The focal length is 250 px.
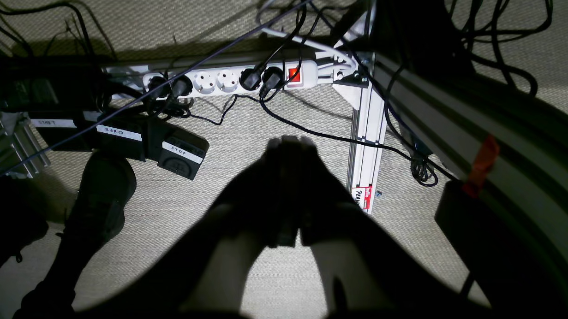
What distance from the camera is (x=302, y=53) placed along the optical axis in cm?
37.4

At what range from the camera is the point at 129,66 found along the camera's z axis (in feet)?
1.339

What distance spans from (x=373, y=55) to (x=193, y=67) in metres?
0.274

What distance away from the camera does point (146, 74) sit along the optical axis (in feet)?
1.349

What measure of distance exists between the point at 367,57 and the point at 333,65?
0.164 feet

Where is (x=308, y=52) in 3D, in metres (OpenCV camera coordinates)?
(0.036, -0.159, 0.372)

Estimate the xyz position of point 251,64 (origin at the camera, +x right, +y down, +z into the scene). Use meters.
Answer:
(-0.049, -0.145, 0.385)

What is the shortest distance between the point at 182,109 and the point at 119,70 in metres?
0.111

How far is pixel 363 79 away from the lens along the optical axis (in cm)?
37.8

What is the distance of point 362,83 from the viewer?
38.4 cm

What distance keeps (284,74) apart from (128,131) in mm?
277

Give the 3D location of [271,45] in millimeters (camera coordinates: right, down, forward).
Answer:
(-20, -178, 391)

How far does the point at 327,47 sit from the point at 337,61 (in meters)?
0.025

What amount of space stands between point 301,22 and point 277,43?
0.154 feet

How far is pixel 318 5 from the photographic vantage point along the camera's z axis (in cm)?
36.5

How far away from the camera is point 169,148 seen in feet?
1.513

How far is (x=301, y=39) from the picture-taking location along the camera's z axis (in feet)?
1.238

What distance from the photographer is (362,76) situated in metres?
0.376
